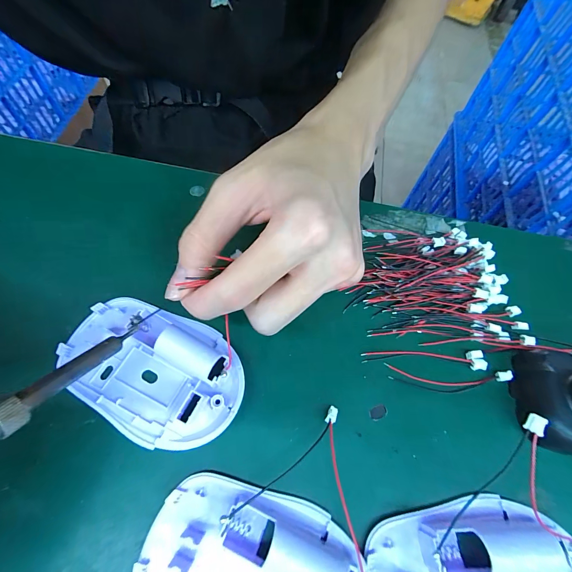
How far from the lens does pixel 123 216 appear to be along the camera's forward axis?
0.680 ft

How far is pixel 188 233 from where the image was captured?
14.4 cm

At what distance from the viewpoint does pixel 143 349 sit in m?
0.161

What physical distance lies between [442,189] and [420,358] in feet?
2.436

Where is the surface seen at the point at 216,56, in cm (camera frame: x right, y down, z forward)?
(-5.6, -18.4, 23.9)

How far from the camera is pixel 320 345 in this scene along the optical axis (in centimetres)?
17.2

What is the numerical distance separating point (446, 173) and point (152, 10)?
766mm

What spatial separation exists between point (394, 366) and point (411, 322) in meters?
0.030

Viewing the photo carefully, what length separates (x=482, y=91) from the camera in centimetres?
67.5

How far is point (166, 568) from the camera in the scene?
12.4 cm

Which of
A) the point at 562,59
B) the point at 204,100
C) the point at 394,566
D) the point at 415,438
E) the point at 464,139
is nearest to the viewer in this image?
the point at 394,566

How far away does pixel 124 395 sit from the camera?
152 millimetres

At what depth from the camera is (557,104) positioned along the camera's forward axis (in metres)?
0.437

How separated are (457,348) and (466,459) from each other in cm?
5.9

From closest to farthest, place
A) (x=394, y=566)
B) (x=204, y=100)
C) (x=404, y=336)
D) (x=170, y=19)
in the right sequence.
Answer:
(x=394, y=566) < (x=404, y=336) < (x=170, y=19) < (x=204, y=100)

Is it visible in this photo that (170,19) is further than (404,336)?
Yes

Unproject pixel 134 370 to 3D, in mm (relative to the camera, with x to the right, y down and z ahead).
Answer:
(-80, 45, 158)

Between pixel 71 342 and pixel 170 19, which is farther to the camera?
pixel 170 19

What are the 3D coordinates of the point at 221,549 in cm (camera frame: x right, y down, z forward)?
(-2.8, 11.3, 12.8)

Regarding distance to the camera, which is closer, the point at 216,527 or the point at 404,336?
the point at 216,527

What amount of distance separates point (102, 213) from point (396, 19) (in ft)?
0.815

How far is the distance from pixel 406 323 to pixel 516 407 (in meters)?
0.072

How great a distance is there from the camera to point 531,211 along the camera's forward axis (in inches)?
17.87
